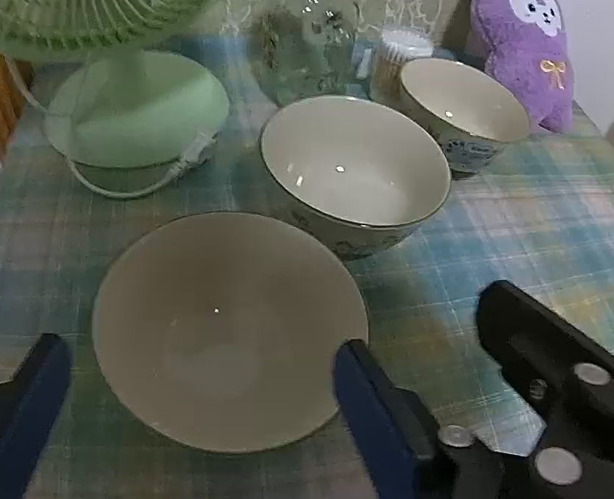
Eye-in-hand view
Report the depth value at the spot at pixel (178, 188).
33.6cm
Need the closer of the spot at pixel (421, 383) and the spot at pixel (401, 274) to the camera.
the spot at pixel (421, 383)
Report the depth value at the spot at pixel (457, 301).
31.2cm
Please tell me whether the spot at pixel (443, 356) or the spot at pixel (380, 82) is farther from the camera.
the spot at pixel (380, 82)
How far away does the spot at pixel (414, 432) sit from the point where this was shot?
8.2cm
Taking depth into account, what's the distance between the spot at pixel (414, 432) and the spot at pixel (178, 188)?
29.2cm
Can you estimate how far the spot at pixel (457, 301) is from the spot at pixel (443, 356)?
4.6cm
